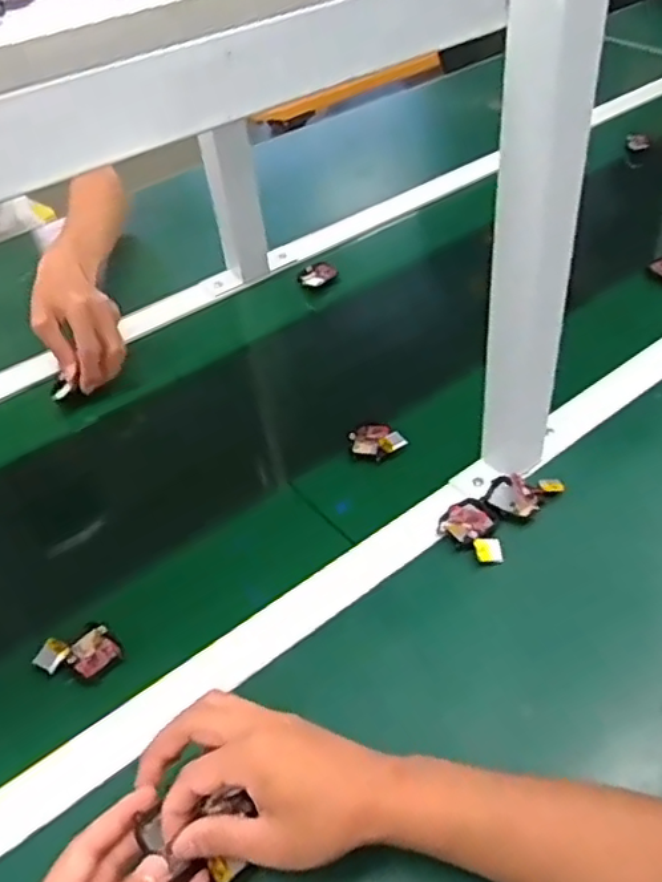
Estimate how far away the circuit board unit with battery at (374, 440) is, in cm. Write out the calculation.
Edge pixels: (347, 438), (408, 443)
Real span ≈ 5.7 cm
Span in pixels = √((408 − 347)² + (443 − 438)²) = 61 px
Focal length ≈ 750 px
Depth = focal length × real span / span in pixels = 750 × 5.7 / 61 = 70.1 cm
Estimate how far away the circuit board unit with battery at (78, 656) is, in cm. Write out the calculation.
Edge pixels: (37, 668), (119, 641)
Real span ≈ 6.5 cm
Span in pixels = √((119 − 37)² + (668 − 641)²) = 86 px
Depth = focal length × real span / span in pixels = 750 × 6.5 / 86 = 56.7 cm
